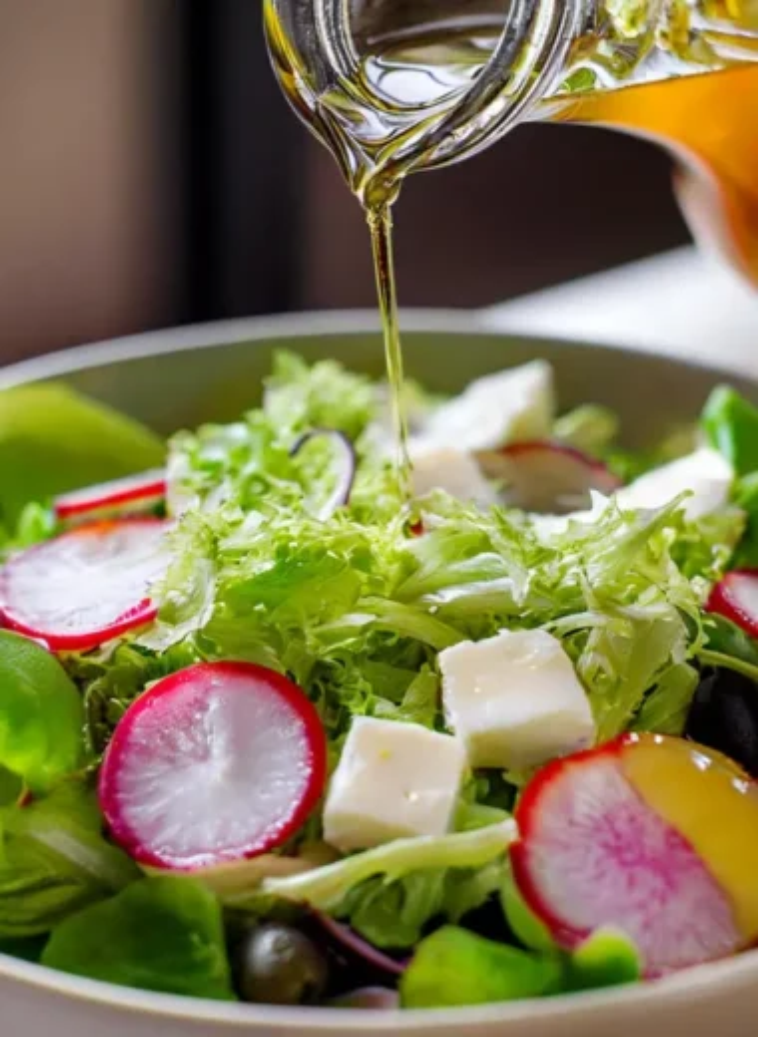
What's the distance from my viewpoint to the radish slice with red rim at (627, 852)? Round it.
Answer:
34 centimetres.
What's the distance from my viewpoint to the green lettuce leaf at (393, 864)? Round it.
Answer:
34 centimetres.
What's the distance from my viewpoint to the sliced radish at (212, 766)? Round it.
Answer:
36 centimetres.
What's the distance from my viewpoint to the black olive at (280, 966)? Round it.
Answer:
33 centimetres.
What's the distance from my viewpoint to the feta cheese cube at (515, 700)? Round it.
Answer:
36 centimetres.
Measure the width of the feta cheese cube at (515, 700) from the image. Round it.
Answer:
2 centimetres.
